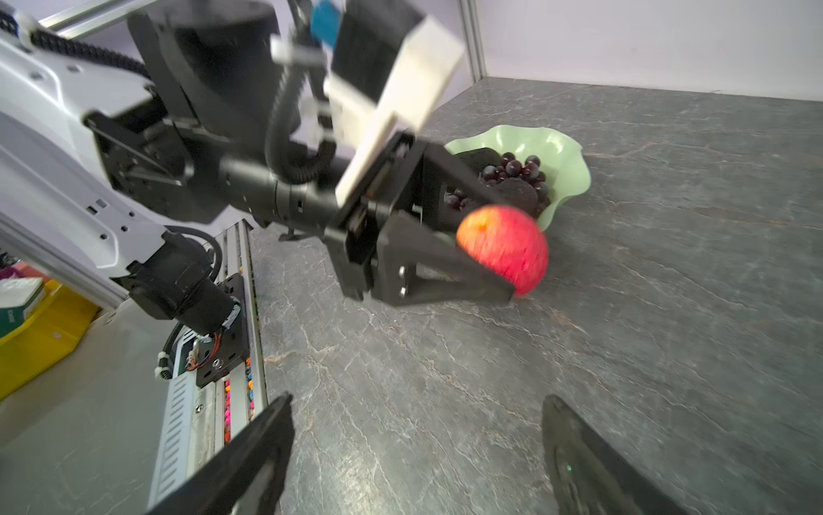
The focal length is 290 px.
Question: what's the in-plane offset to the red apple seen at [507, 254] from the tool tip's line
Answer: 2.1 in to the right, 0.5 in up

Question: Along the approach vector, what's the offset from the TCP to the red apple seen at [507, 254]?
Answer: 3.1 in

